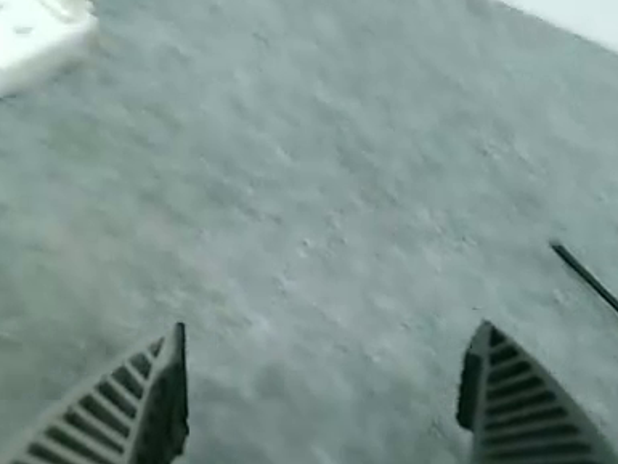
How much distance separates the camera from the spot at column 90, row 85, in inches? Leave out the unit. 10.5
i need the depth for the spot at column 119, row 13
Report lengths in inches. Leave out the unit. 11.9
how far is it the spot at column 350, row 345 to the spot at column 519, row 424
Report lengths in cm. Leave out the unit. 16.7
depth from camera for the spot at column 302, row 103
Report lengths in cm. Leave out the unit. 33.7
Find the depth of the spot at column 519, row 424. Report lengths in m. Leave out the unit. 0.095
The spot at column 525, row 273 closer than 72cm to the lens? yes
